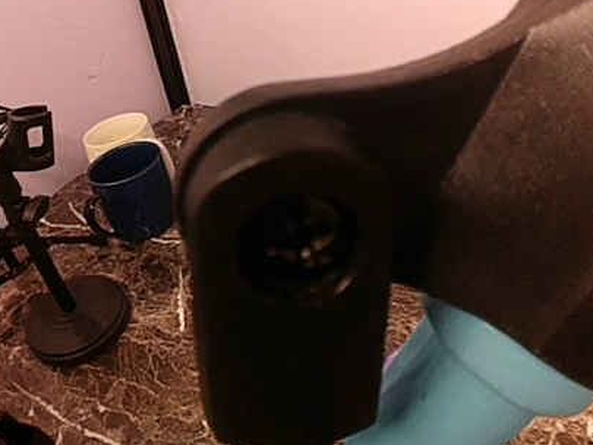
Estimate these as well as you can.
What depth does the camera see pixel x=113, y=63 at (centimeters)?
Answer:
I'd estimate 77.2 cm.
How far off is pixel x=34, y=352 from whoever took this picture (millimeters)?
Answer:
421 mm.
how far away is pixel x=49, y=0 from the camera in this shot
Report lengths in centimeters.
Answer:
Pixel x=49, y=0 sits about 63.9 cm away.
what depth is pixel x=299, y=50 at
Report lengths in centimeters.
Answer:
The camera is 69.5 cm from pixel x=299, y=50.
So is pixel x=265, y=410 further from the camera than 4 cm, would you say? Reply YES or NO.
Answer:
YES
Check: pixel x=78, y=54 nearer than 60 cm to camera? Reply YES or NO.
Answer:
NO
